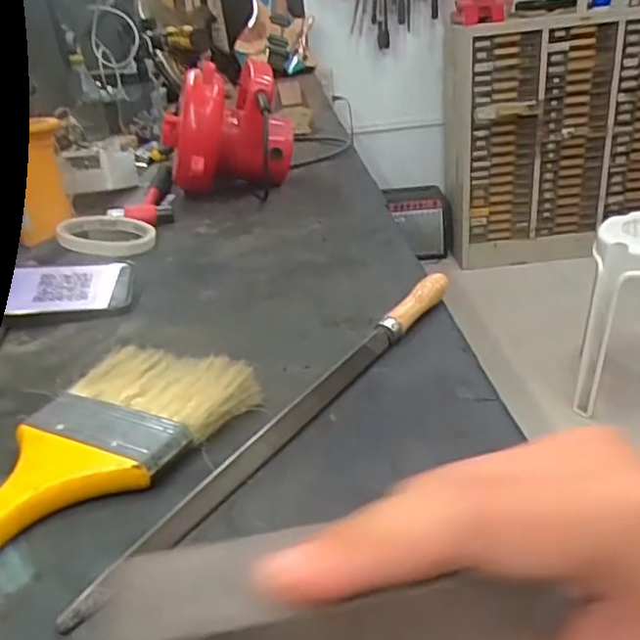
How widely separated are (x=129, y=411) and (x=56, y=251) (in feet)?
1.227

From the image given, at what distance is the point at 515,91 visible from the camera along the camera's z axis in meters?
2.340

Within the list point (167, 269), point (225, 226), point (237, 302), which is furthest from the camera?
point (225, 226)

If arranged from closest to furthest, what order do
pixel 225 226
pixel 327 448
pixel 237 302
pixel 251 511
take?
pixel 251 511, pixel 327 448, pixel 237 302, pixel 225 226

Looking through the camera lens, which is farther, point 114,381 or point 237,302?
point 237,302

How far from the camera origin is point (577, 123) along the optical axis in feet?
7.631

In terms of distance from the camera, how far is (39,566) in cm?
27.8

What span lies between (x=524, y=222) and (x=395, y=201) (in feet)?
1.820

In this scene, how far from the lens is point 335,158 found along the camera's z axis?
1023mm

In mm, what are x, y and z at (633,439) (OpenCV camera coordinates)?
(768, 293, 1509)

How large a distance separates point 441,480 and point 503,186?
2.484 m

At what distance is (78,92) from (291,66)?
4.421 ft

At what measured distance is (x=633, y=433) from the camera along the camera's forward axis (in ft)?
4.949

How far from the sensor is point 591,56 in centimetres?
223.8

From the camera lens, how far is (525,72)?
2.334 m

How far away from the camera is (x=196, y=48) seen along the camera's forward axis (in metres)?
1.470

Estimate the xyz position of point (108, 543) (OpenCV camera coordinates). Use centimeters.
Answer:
(-9.7, 10.3, 28.3)

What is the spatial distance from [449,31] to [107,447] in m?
2.566

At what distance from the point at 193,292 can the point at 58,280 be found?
12.1cm

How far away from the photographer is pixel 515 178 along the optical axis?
2.443 metres

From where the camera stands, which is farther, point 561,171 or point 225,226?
point 561,171

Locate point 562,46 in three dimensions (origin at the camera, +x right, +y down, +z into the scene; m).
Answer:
(0.895, -1.011, 2.278)

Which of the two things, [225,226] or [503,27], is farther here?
[503,27]
